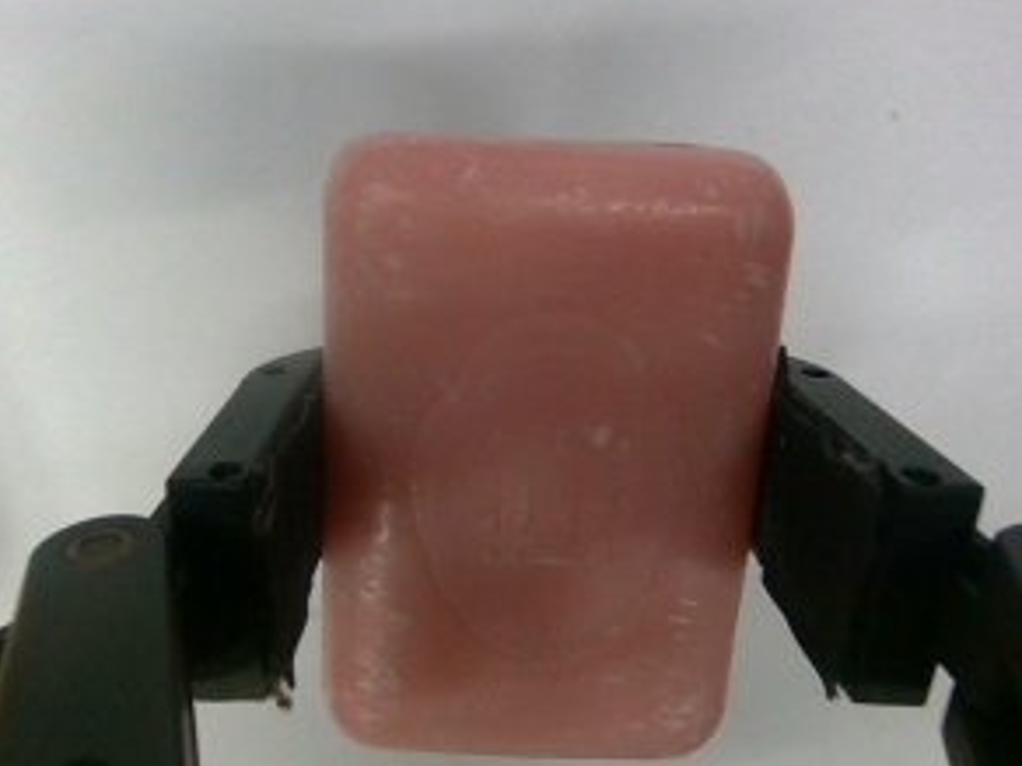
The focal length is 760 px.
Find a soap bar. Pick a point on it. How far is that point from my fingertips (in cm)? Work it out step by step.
Where the fingertips would meet: at (517, 418), depth ≈ 11.2 cm
Soap bar: at (558, 271), depth ≈ 7.6 cm
Ahead = object depth - fingertip depth = 7.6 - 11.2 = -3.6 cm
Right of the fingertips ≈ 0.1 cm
Down from the fingertips ≈ -1.7 cm
Straight-line distance = √(ahead² + right² + down²) = √((-3.6)² + 0.1² + (-1.7)²) = 4.0 cm
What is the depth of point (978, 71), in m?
0.155
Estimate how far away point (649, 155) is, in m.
0.082
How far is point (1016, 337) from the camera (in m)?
0.168
